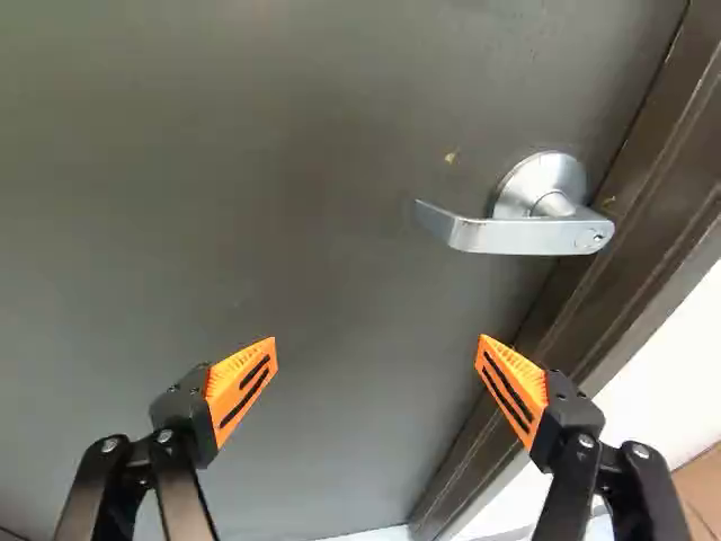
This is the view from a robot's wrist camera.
- the lever handle located at (518, 234) depth: 7 inches
- estimated depth of pixel (539, 210): 9 inches
- viewer distance to the shut door located at (282, 225): 9 inches
- measured distance the shut door located at (282, 225) to the lever handle located at (518, 234): 7 inches
